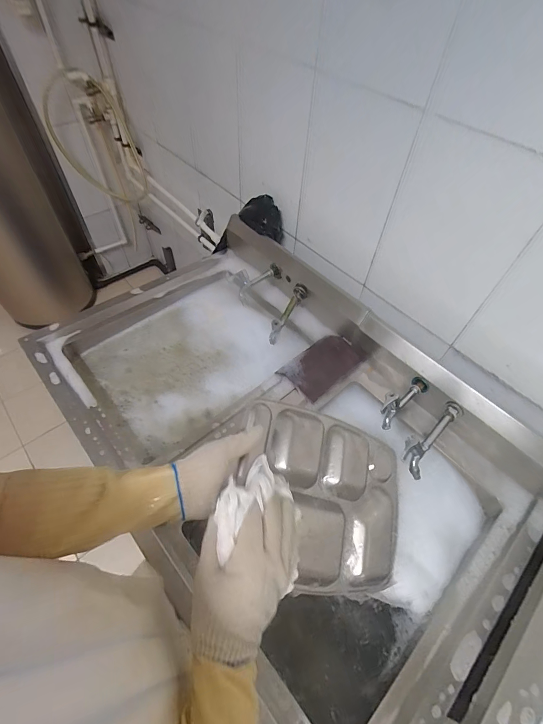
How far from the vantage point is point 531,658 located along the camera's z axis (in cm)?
53.7

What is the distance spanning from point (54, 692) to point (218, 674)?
6.52 inches

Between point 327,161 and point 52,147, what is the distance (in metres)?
1.26

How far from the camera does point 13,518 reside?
0.37m

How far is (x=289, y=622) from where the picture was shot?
26.61 inches

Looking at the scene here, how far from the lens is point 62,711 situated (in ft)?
0.75

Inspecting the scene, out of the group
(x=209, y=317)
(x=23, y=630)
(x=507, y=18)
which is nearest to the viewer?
(x=23, y=630)

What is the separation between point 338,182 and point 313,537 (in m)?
0.96

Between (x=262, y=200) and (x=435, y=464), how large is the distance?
940 millimetres

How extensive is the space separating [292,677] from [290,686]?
1.4cm

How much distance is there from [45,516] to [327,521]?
37.5 centimetres

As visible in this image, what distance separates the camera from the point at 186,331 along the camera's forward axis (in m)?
1.07

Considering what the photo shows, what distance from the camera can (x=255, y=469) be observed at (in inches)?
18.81

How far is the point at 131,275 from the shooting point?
2148 mm

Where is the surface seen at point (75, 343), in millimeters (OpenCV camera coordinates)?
(-547, -51, 946)

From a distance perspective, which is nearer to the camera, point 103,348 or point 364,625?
point 364,625

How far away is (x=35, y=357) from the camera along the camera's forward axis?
2.848ft

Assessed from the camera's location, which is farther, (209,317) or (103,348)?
(209,317)

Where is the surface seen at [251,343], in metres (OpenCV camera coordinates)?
(-0.060, -0.058, 1.036)

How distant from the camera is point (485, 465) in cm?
83.2

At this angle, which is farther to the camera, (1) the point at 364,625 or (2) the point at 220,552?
(1) the point at 364,625

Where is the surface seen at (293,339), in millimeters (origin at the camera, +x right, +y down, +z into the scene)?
(65, -66, 1020)

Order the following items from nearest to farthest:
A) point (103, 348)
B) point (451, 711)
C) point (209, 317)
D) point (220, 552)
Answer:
point (220, 552) < point (451, 711) < point (103, 348) < point (209, 317)
